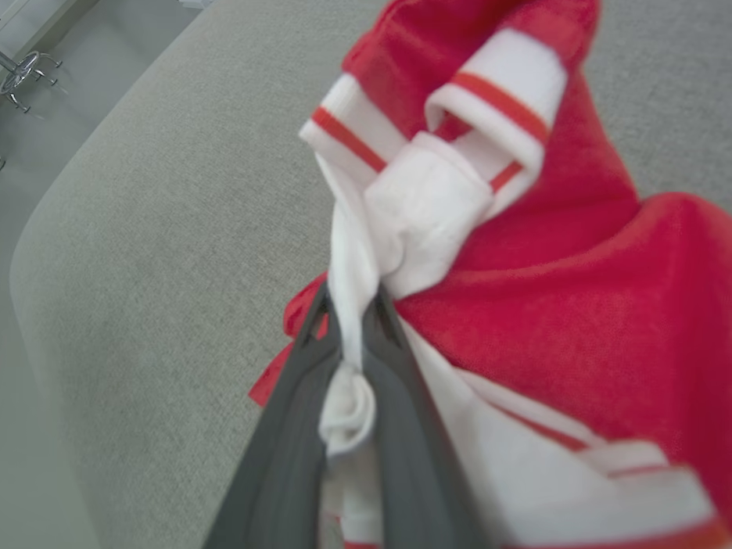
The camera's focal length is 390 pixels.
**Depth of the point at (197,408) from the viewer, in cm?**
around 18.0cm

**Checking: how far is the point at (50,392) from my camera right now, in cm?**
around 24.5cm

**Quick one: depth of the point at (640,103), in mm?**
around 155mm

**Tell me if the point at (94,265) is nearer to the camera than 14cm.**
nope

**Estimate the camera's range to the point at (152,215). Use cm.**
around 24.8cm

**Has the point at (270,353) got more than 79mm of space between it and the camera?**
yep

